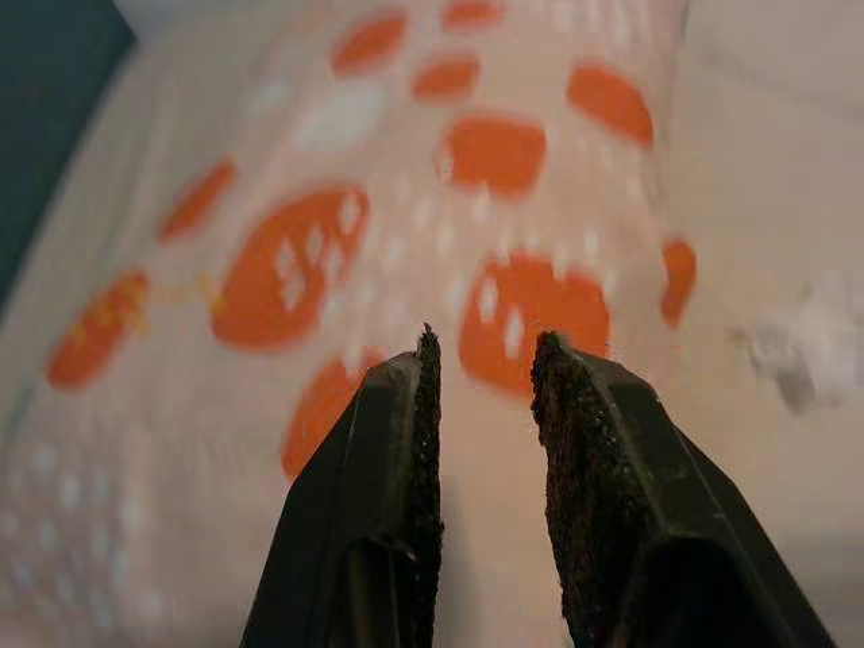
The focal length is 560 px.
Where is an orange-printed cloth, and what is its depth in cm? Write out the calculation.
Pixel: (439, 162)
Edge pixels: (73, 323), (677, 323)
Size in pixels = 677 - 73 = 604 px
Real size: about 31.0 cm
Distance from the camera = focal length * real size / size in pixels = 560 * 31.0 / 604 = 28.7 cm
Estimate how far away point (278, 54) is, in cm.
39.6
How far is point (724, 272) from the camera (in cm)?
36.9
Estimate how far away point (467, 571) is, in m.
0.193
